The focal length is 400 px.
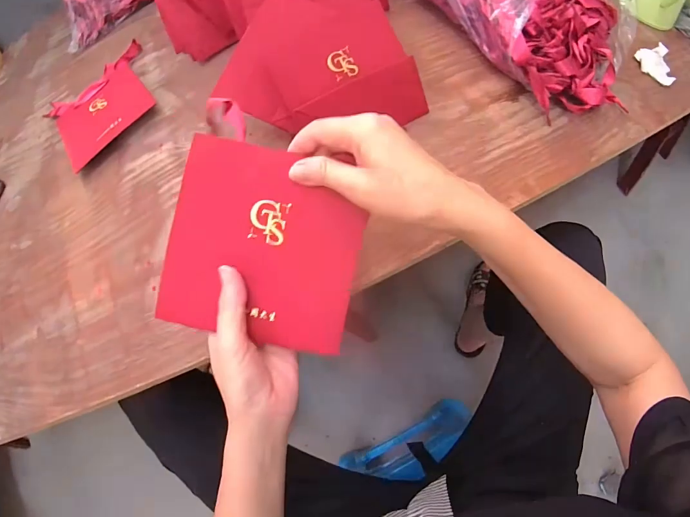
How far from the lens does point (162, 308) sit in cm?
26.5

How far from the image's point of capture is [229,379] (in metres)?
0.25

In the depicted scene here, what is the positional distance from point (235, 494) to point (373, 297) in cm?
61.0

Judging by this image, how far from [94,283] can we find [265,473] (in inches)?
10.42

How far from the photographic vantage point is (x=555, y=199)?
3.172 ft

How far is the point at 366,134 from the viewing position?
241 millimetres

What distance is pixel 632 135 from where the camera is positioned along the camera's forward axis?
1.278ft

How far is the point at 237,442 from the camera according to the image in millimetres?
263

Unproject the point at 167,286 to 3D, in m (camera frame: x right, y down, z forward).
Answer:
(-0.128, 0.022, 0.267)

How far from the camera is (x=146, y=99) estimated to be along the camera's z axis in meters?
0.43

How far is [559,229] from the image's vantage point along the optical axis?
43.6cm

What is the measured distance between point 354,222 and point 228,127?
119mm

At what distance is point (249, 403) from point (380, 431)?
62.0cm

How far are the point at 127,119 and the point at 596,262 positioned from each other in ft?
2.03

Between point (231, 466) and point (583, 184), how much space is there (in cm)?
108.4

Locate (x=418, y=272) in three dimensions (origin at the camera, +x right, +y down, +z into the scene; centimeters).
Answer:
(15.6, 3.0, 83.4)

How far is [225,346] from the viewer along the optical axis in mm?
255

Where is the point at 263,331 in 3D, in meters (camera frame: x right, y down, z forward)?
(-0.059, 0.053, 0.281)
